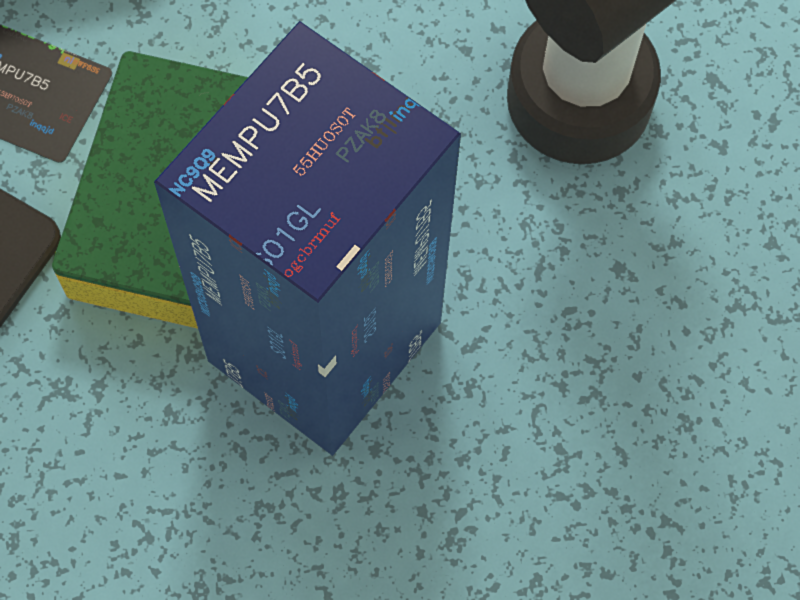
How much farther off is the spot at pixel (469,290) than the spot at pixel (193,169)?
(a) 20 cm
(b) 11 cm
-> a
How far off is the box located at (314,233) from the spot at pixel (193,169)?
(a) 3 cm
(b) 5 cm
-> b
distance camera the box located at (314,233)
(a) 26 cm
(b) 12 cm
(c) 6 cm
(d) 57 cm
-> d
